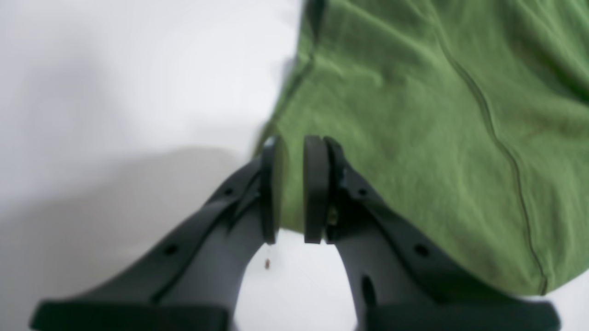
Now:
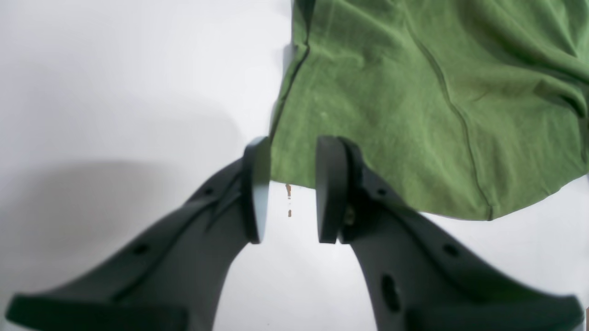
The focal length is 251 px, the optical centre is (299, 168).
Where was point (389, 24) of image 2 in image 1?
[416, 39]
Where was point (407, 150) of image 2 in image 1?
[434, 195]
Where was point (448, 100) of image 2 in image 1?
[491, 135]
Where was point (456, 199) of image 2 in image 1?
[503, 266]
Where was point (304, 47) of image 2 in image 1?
[307, 58]
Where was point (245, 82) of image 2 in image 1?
[233, 96]
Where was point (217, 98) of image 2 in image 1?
[197, 112]
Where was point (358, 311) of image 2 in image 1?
out of view
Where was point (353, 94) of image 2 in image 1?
[365, 119]
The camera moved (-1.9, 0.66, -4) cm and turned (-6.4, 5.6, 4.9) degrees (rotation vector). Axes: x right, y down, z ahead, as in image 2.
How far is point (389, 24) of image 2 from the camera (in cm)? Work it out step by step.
In image 1: (416, 39)
Lens distortion: small
With the camera's turn undone = (416, 39) rotated by (6.4, -5.6, -4.9) degrees = (381, -2)
Disparity in y = -2 − 24 = -26 px
Pixels from centre = -2 − 168 = -170 px
Depth = (focal length × move down − pixels from centre × move ahead) / disparity = (251 × 0.66 − (-170) × (-4)) / (-26) = (165.66 − 680) / (-26) = -514.34 / (-26) = 19.8 cm
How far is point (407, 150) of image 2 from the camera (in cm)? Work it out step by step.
In image 1: (434, 195)
Lens distortion: small
With the camera's turn undone = (434, 195) rotated by (6.4, -5.6, -4.9) degrees = (404, 156)
Disparity in y = 156 − 150 = 6 px, too small to triangulate
Estimated depth ≈ 19.5 cm
